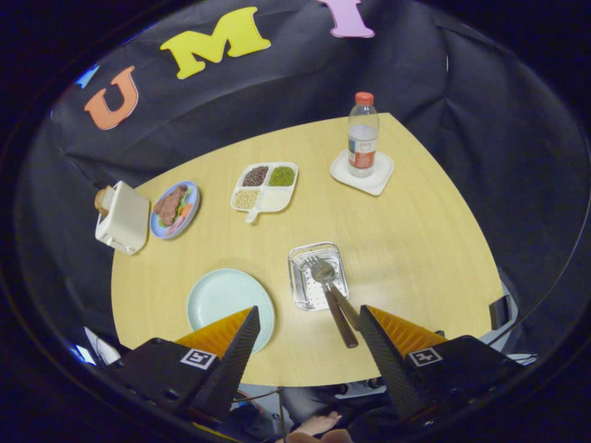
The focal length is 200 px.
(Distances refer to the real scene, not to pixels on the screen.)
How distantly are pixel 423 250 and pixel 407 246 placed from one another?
34 mm

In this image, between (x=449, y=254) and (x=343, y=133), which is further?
(x=343, y=133)

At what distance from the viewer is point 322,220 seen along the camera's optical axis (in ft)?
1.304

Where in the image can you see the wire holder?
(301,290)

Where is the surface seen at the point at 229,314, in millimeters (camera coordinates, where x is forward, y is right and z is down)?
(327, -130, 201)

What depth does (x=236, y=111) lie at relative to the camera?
58.0 centimetres

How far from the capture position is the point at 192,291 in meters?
0.340

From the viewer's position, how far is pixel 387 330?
0.295 feet

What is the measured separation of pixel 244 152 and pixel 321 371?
0.687 metres

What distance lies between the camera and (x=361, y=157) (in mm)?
361

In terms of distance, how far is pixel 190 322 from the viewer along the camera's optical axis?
30.9 cm

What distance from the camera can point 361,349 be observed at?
246mm

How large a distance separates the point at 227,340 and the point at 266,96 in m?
0.738

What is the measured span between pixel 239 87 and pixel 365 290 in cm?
74.8

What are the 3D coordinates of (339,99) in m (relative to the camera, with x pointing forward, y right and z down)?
(0.591, 0.150, -0.522)

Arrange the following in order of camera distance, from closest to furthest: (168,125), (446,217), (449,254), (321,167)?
(449,254) → (446,217) → (321,167) → (168,125)

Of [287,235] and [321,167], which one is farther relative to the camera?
[321,167]

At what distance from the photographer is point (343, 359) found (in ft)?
0.795
